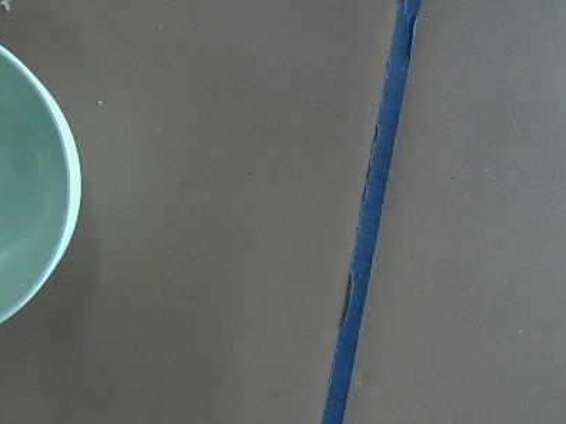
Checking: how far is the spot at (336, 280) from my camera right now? Approx. 12.6 in
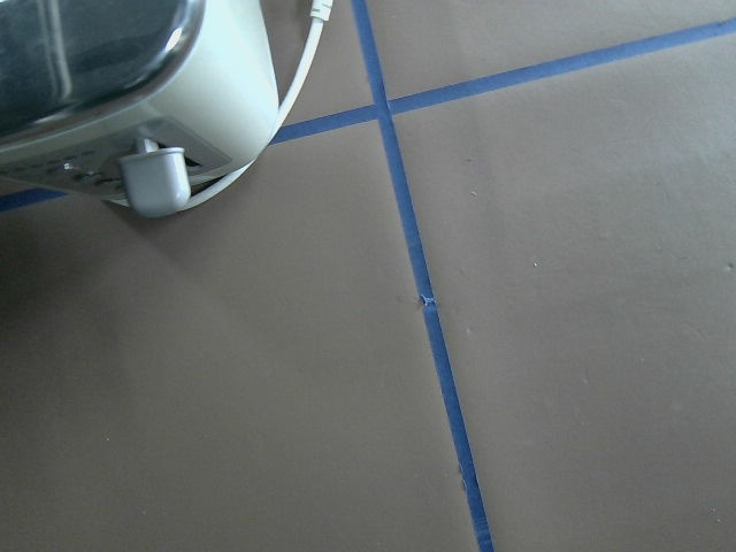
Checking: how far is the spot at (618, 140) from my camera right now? Approx. 14.2 in
